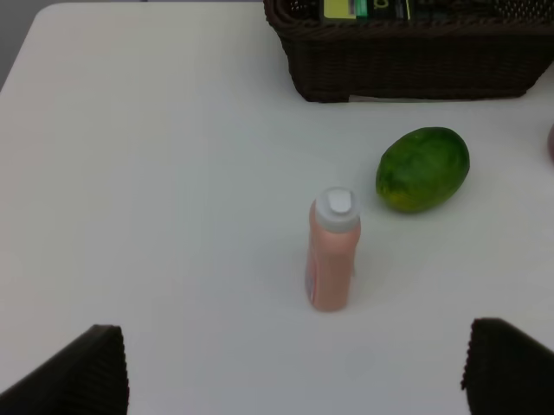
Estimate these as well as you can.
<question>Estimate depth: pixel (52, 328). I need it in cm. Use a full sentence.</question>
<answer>The distance between the lens and pixel (52, 328) is 39.0 cm.</answer>
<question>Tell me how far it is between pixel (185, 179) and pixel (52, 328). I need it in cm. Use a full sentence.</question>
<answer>As the crow flies, pixel (185, 179) to pixel (52, 328) is 16.6 cm.</answer>
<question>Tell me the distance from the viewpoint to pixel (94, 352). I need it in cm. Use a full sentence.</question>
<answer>From where the picture was taken, pixel (94, 352) is about 9.8 cm away.</answer>
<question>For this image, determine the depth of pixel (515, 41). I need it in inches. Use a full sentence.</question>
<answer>Relative to the camera, pixel (515, 41) sits at a depth of 18.2 in.</answer>
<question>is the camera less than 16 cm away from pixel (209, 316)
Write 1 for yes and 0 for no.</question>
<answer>0</answer>
